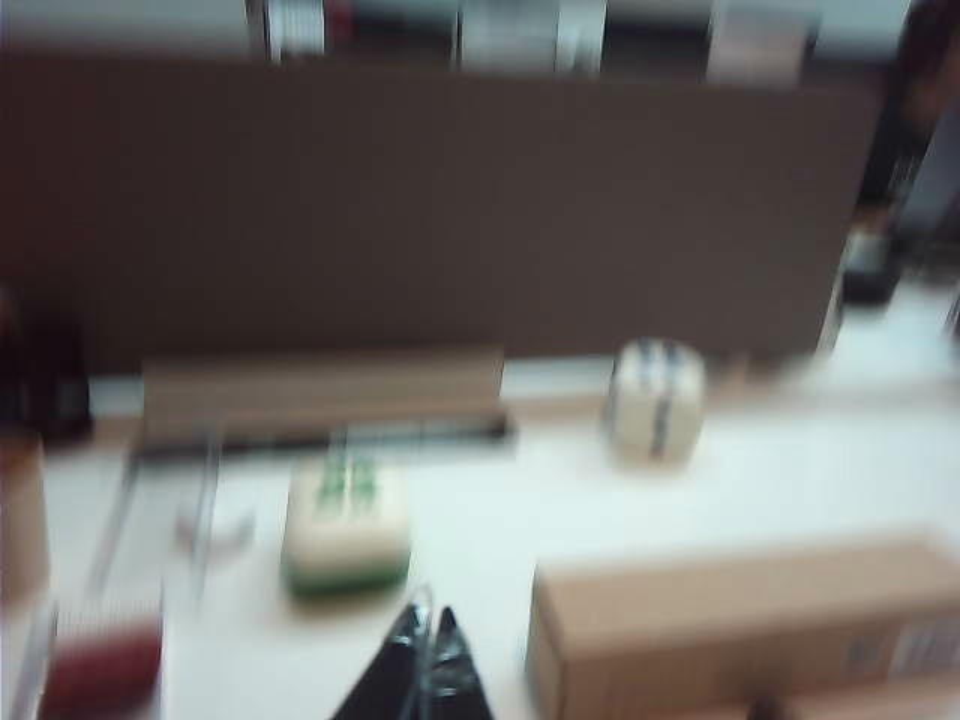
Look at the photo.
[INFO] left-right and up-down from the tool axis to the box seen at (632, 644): Right 8.4 cm, down 23.9 cm.
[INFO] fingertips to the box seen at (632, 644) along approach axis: 19.0 cm.
